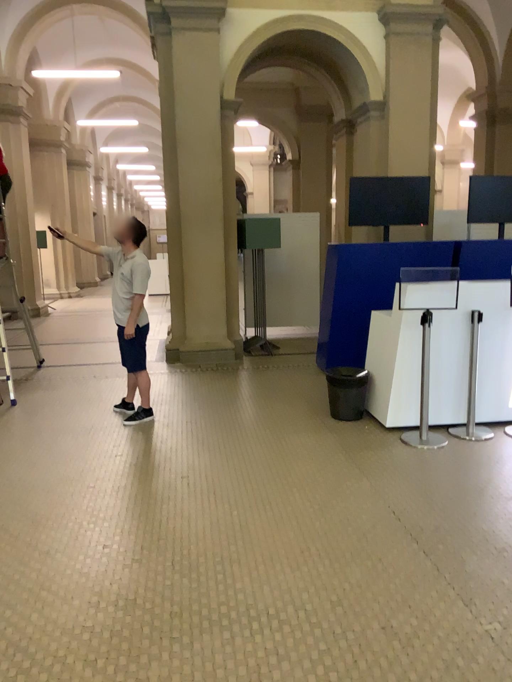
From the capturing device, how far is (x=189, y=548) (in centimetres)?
282

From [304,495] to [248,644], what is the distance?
1299 millimetres

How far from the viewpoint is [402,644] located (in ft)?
6.99

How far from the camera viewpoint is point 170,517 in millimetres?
3154

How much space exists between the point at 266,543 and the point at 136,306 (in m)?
2.47

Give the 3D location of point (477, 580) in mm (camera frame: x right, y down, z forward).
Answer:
(980, 1077, 2523)

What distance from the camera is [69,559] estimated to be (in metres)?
2.74

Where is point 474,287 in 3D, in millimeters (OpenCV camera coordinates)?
(1664, -392, 4336)

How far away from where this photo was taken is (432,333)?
4.21 m

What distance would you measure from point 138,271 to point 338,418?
2.03 meters

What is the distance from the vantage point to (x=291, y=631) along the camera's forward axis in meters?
2.22

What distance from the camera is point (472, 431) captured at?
4402 millimetres

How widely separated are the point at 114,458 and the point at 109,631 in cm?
185

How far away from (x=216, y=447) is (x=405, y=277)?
1875 mm

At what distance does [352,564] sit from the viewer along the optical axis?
2660 millimetres

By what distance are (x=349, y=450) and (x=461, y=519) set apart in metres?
1.13

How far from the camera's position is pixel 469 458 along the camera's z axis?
3.92 meters

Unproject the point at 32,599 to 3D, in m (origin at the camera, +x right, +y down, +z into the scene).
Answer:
(-0.97, 1.12, 2.44)
